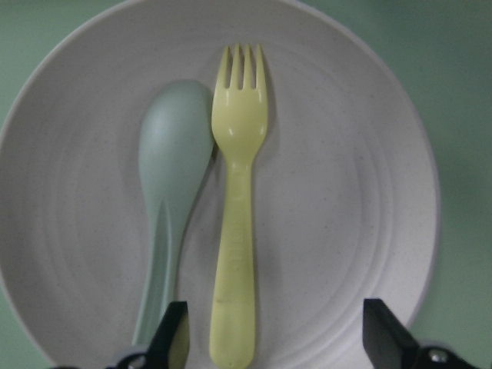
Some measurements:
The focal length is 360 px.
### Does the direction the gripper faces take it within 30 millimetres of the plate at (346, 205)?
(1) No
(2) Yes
1

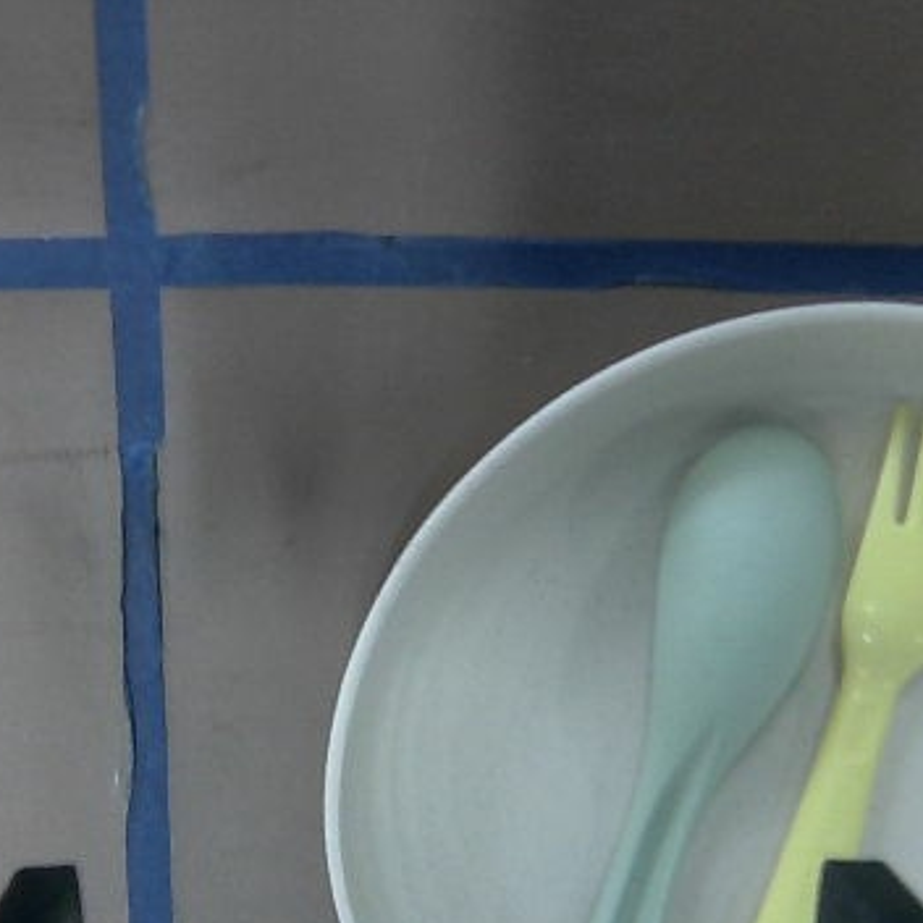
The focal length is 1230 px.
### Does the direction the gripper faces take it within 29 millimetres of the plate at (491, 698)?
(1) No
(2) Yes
2

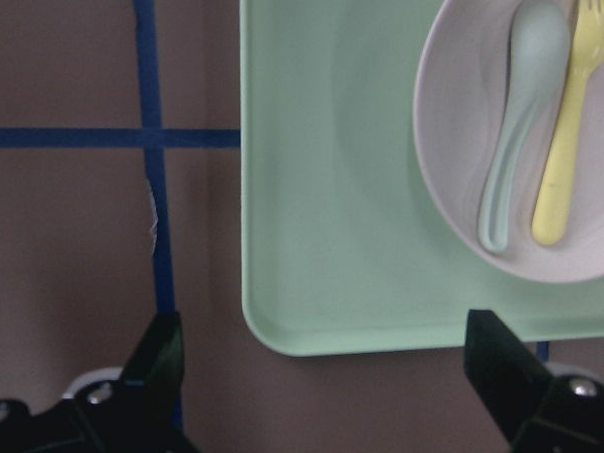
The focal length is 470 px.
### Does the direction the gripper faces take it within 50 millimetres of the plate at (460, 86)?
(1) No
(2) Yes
1

